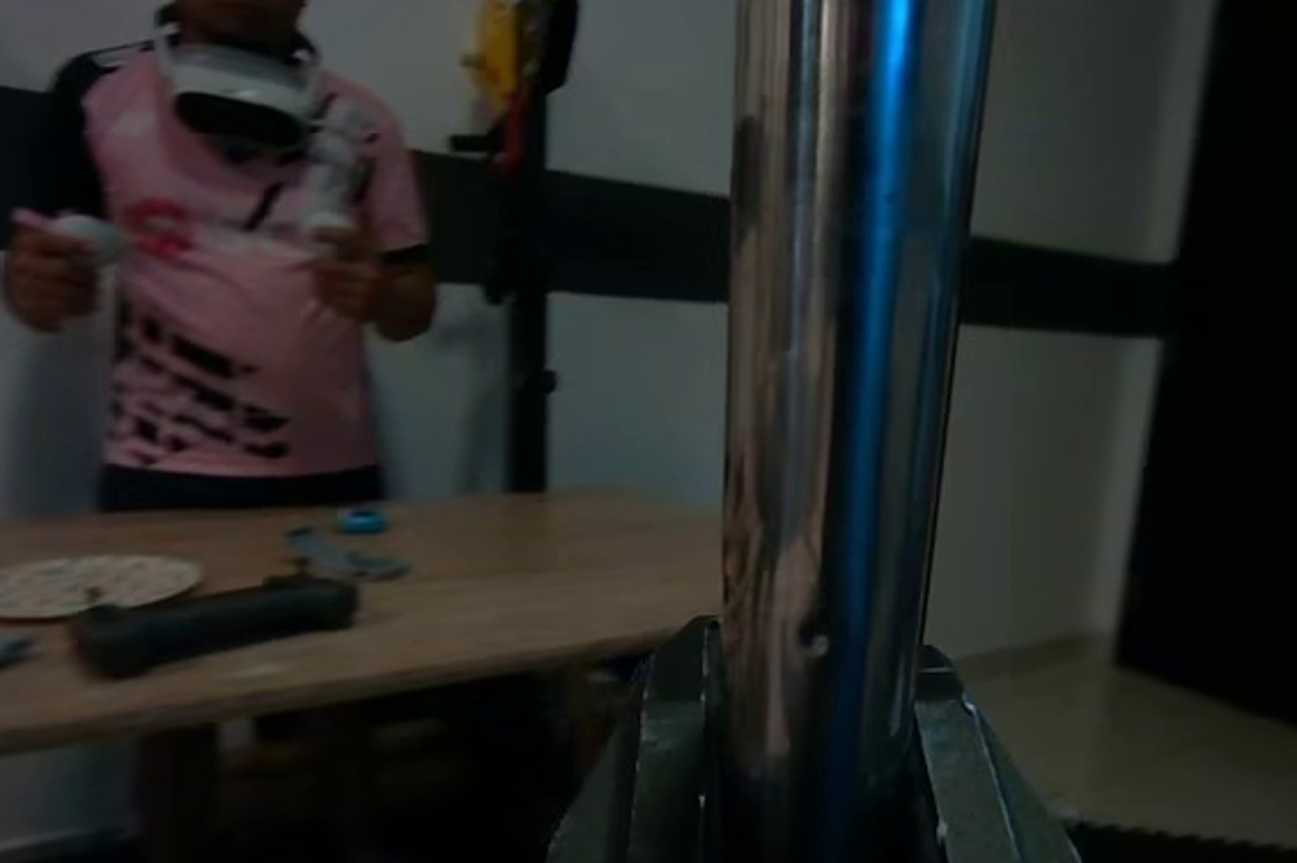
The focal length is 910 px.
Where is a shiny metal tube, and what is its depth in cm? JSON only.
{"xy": [800, 751], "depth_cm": 7.2}
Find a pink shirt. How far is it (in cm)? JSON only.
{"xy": [239, 375], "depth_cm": 100.7}
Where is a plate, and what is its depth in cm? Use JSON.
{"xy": [65, 586], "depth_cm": 73.1}
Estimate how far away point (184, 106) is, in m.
0.933
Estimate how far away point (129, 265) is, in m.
0.987
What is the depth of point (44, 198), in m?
0.963
